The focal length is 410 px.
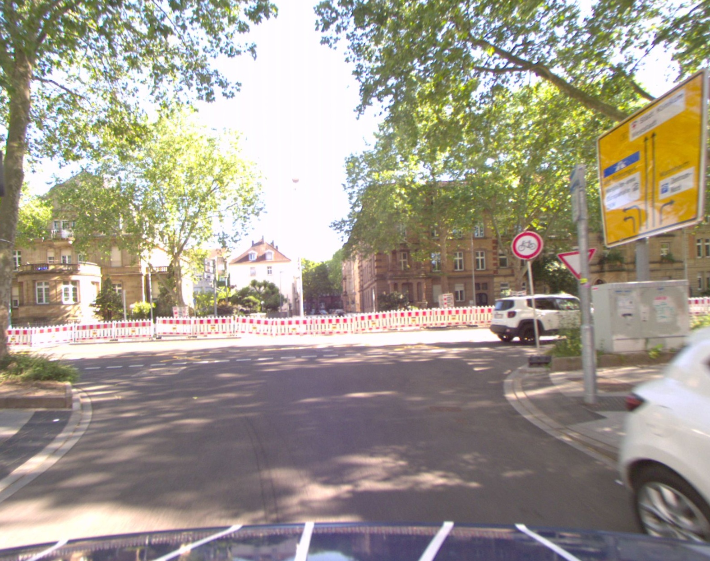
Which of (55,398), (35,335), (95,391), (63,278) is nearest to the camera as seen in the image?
(55,398)

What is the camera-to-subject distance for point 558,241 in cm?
4837

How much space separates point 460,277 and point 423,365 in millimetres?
38209

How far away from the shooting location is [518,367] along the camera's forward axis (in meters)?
10.7

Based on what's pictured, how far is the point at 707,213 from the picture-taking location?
9.14 m

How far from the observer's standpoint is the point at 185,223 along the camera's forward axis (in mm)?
37337

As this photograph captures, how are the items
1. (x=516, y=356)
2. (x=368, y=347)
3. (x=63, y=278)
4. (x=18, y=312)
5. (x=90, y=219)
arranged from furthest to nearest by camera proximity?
1. (x=18, y=312)
2. (x=63, y=278)
3. (x=90, y=219)
4. (x=368, y=347)
5. (x=516, y=356)

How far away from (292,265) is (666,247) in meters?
55.3

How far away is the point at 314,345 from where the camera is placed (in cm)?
1760

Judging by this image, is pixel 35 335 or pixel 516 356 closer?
pixel 516 356

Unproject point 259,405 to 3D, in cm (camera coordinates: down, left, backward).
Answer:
(225, 173, -709)

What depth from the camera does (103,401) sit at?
7.81 meters

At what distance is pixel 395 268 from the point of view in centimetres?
4626

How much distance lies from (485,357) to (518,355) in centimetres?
109

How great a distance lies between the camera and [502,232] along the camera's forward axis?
4991cm

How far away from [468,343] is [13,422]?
14.5 m

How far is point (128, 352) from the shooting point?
1674 cm

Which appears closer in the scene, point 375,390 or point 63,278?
point 375,390

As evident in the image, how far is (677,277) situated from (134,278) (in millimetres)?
61536

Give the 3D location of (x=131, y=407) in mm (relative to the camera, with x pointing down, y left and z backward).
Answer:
(2395, 4214, -7140)

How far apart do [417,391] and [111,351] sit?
1594 cm

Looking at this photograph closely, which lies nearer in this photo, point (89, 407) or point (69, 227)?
point (89, 407)

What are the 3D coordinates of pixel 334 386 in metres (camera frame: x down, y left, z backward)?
(2.27, 0.48, -8.60)
